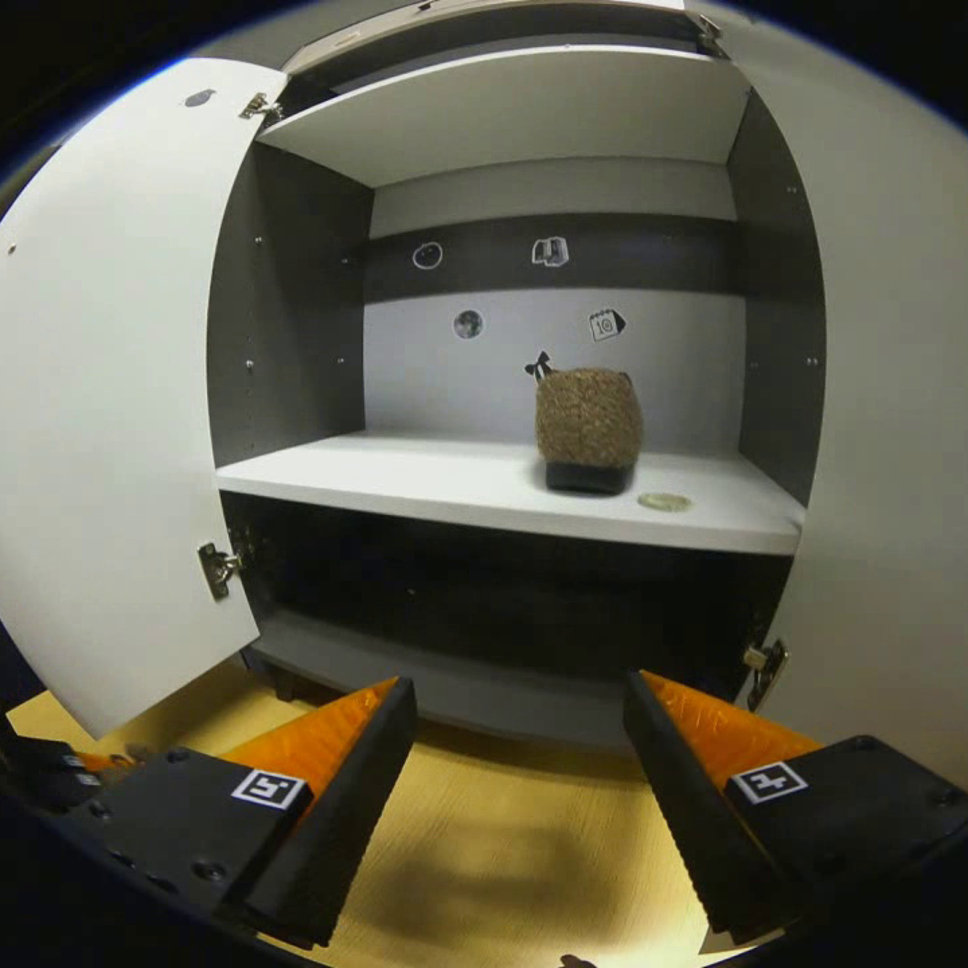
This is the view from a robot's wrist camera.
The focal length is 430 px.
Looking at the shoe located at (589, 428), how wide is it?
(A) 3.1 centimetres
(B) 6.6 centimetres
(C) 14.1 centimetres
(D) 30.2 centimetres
(B)
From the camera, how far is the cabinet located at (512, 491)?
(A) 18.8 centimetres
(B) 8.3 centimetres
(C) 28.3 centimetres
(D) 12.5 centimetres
(C)
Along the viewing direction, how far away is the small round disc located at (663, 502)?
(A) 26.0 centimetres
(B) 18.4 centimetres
(A)
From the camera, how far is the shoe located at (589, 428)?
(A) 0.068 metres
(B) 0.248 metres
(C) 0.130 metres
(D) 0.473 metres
(B)
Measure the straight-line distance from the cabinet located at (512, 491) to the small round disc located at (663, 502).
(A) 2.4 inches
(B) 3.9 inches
(B)
